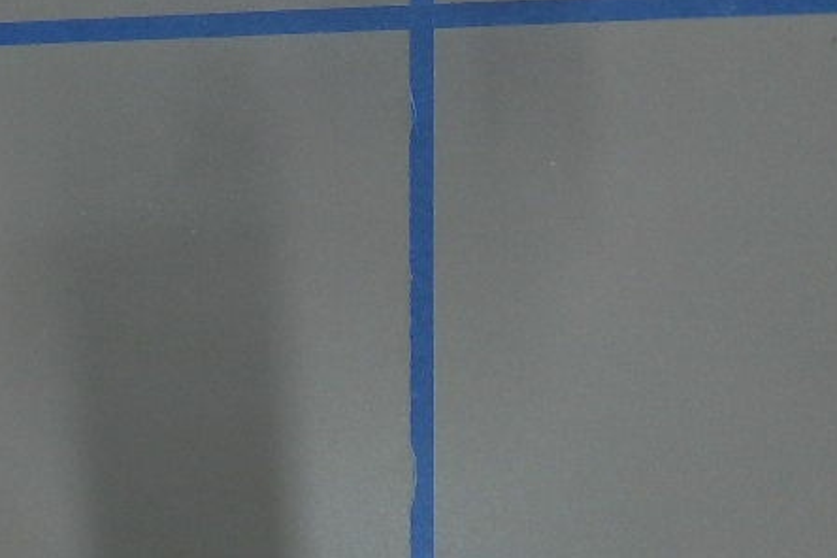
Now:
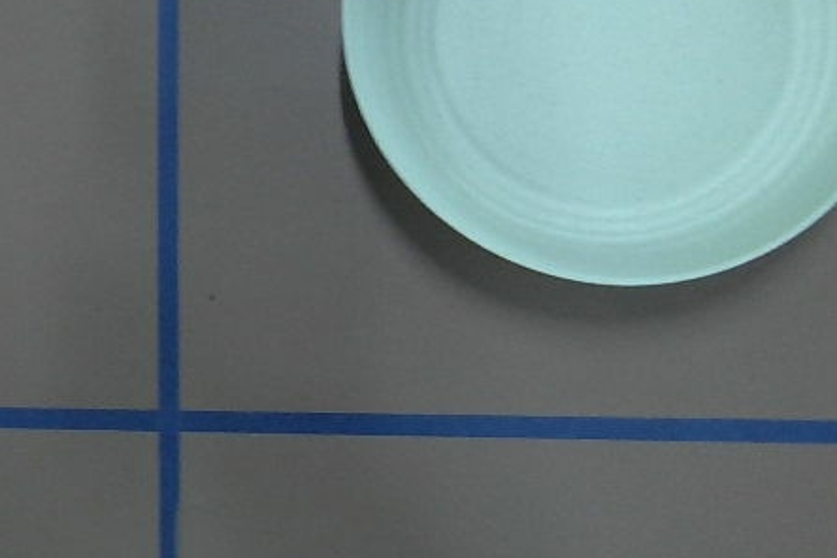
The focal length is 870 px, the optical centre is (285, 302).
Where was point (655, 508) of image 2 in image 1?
[60, 122]
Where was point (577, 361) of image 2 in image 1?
out of view
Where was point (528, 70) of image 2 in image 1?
out of view
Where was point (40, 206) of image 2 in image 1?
out of view
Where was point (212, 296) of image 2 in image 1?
out of view
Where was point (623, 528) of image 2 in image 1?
[31, 145]
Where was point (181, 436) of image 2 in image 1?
out of view
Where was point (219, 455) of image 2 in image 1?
out of view
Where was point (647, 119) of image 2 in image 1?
out of view
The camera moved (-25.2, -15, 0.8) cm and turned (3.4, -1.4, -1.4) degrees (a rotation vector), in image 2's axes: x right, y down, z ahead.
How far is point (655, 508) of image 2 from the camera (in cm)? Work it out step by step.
In image 1: (60, 122)
Lens distortion: small
With the camera's turn undone = (60, 122) rotated by (-3.4, 1.4, 1.4) degrees = (89, 171)
Disparity in x = 89 - 655 = -566 px
Pixels from centre = 89 - 285 = -196 px
Depth = (focal length * move right - pixels from centre * move ahead) / disparity = (870 * (-25.2) - (-196) * 0.8) / (-566) = (-21924 - (-156.8)) / (-566) = -21767.2 / (-566) = 38.5 cm
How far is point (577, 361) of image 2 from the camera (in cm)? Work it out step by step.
In image 1: out of view, so can't triangulate
Estimated depth ≈ 38.9 cm
